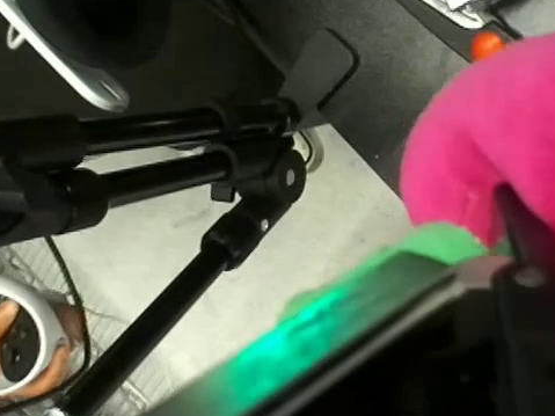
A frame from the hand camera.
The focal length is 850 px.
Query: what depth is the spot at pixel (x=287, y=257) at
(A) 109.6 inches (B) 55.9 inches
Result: (B) 55.9 inches
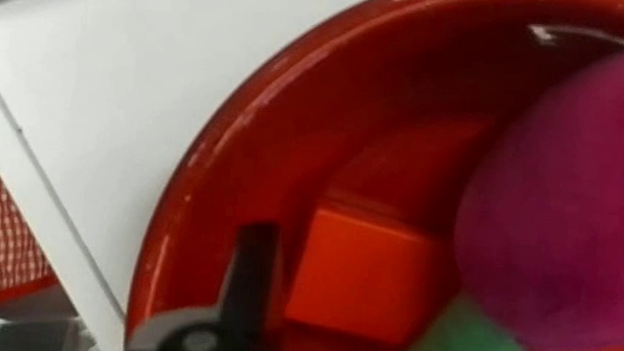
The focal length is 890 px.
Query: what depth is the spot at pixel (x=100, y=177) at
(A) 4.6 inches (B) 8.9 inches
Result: (B) 8.9 inches
